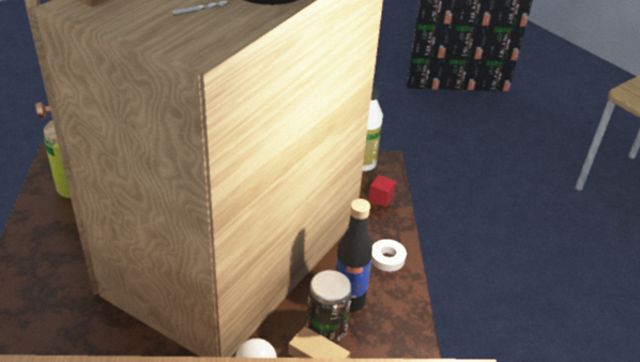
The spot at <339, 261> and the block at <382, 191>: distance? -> A straight line from the spot at <339, 261> to the block at <382, 191> would be 0.31 m long.
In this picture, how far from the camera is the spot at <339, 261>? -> Relative to the camera, the spot at <339, 261> sits at a depth of 1.23 m.
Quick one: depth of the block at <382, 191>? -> In this image, the depth of the block at <382, 191> is roughly 1.50 m.
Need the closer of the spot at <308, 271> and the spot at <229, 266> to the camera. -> Comparing the spot at <308, 271> with the spot at <229, 266>, the nearer to the camera is the spot at <229, 266>.
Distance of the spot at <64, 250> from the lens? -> The spot at <64, 250> has a depth from the camera of 1.37 m.
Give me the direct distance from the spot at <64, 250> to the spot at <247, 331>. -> The spot at <64, 250> and the spot at <247, 331> sit about 0.41 m from each other.
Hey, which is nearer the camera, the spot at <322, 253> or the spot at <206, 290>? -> Between the spot at <322, 253> and the spot at <206, 290>, the one that comes first in depth is the spot at <206, 290>.
